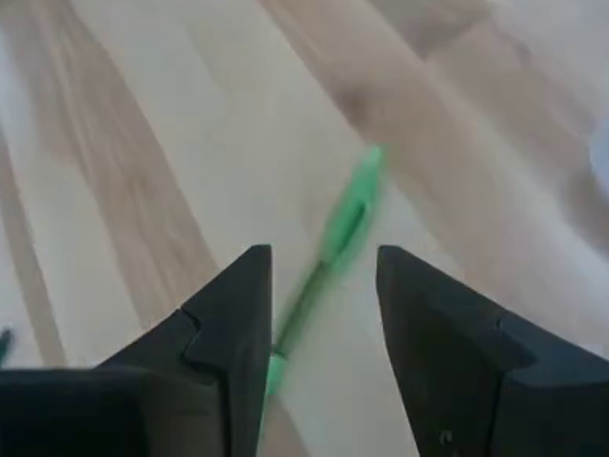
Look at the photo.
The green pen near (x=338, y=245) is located 10.8 cm from the end effector's fingertips.
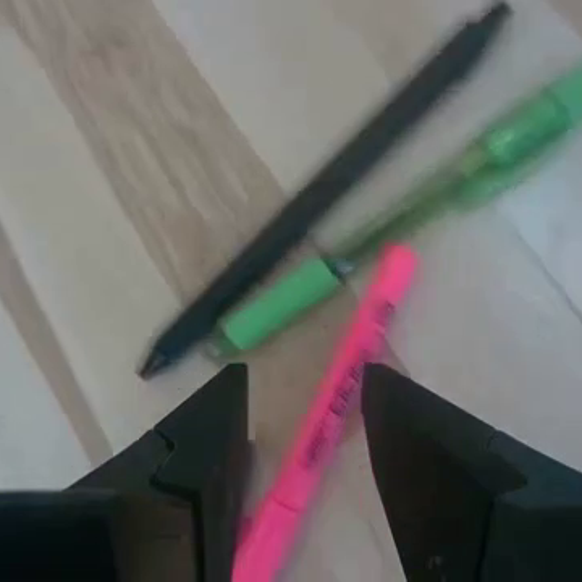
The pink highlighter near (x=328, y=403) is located 3.3 cm from the end effector's fingertips.
